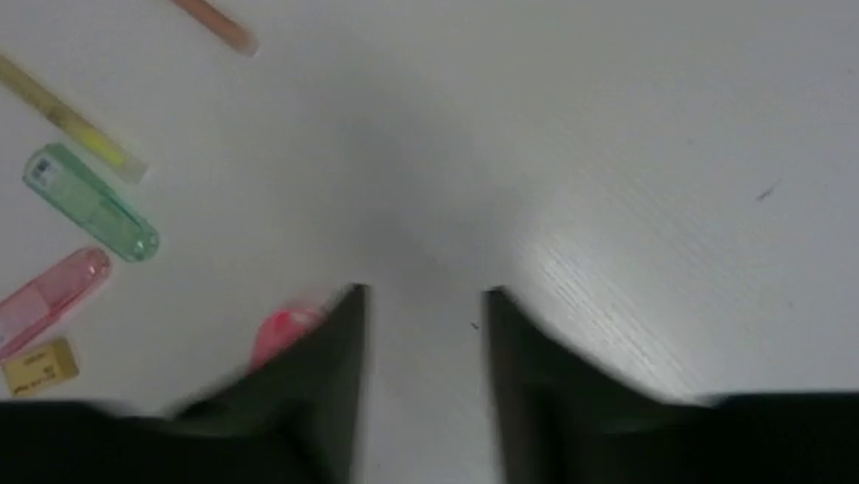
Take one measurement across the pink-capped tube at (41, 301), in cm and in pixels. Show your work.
Actual span ≈ 2.6 cm
Edge pixels: (28, 282), (55, 322)
Span in the image = sqrt((55 - 28)^2 + (322 - 282)^2) = 48 px
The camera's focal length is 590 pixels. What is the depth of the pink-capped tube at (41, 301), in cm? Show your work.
Depth = focal length * actual span / span in the image = 590 * 2.6 / 48 = 32.0 cm
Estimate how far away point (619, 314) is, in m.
0.300
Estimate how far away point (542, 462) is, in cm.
7.4
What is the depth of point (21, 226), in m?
0.328
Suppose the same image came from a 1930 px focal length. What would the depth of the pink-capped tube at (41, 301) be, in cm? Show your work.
Depth = focal length * actual span / span in the image = 1930 * 2.6 / 48 = 104.5 cm
